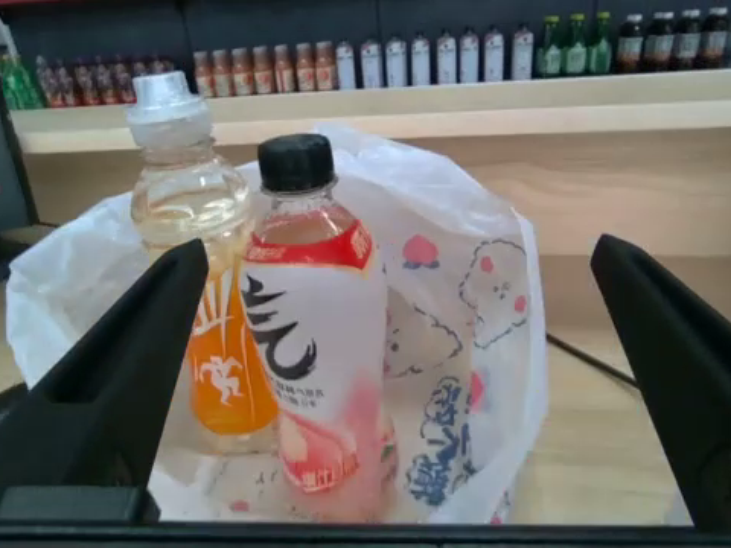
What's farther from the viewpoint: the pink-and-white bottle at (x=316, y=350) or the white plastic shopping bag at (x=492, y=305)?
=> white plastic shopping bag
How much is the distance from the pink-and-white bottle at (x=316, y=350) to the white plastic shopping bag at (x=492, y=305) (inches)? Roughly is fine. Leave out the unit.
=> 6
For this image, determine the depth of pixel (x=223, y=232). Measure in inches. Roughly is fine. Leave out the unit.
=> 10
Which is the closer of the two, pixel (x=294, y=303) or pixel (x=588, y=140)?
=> pixel (x=294, y=303)
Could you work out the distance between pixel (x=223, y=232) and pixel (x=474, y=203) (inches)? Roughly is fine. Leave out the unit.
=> 6
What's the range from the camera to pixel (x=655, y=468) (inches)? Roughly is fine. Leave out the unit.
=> 12
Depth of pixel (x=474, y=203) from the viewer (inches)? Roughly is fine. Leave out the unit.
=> 13
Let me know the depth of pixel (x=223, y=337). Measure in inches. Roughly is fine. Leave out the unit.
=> 11
